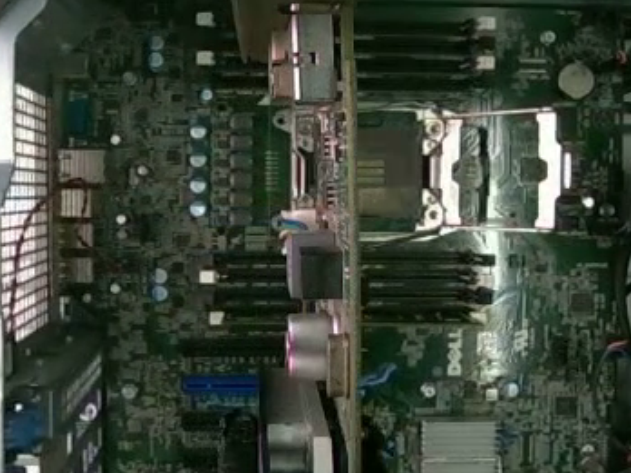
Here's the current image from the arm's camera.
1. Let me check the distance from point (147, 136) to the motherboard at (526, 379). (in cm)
24.8 cm
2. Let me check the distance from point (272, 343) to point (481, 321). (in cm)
11.2 cm
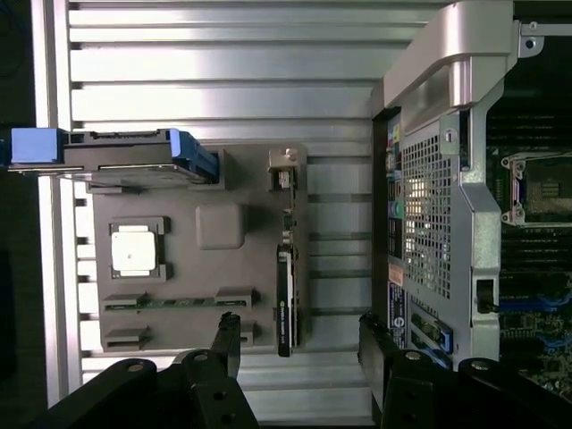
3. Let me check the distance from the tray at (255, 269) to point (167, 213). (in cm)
10.6 cm
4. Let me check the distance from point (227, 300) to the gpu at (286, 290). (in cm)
8.0 cm
